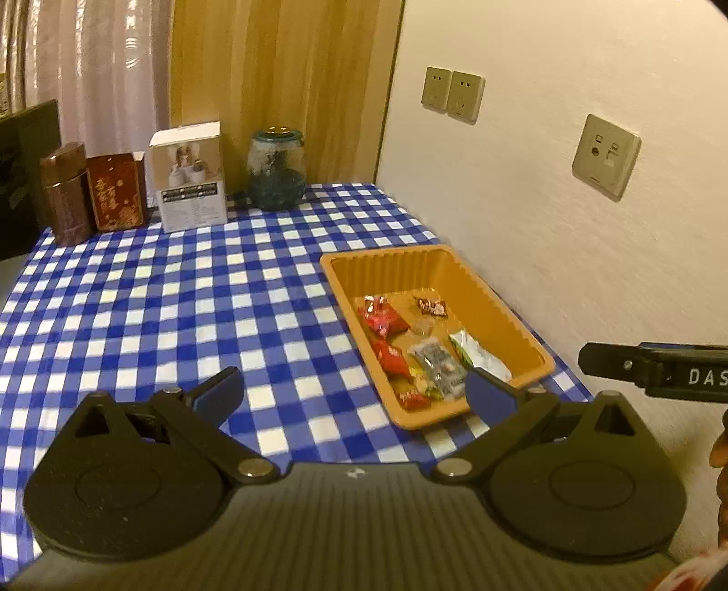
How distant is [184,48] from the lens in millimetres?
488

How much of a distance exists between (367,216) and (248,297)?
0.345 m

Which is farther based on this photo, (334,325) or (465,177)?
(465,177)

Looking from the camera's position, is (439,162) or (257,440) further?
(439,162)

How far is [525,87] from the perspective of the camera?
15.93 inches

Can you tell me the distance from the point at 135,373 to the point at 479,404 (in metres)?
0.385

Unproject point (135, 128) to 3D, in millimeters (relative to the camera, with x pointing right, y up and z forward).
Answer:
(-978, 709, 1172)

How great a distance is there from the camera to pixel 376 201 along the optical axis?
782 mm

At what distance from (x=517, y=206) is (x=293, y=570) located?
0.548 m

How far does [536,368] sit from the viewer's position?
1.096 feet

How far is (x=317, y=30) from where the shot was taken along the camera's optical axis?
57.4 cm

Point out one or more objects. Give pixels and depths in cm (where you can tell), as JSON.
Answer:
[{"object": "wall", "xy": [569, 255], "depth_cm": 40.7}, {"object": "white box", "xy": [189, 177], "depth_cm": 54.4}, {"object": "glass jar", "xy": [276, 171]}, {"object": "checked tablecloth", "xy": [182, 309], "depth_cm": 43.7}]

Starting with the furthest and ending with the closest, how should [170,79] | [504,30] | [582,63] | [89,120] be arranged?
[89,120]
[170,79]
[504,30]
[582,63]

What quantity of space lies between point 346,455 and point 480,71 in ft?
1.999

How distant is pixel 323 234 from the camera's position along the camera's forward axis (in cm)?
63.6

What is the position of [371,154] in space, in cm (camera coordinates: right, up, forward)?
(4.4, 33.9, 82.5)

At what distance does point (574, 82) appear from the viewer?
1.068ft

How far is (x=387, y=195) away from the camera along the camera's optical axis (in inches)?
32.07
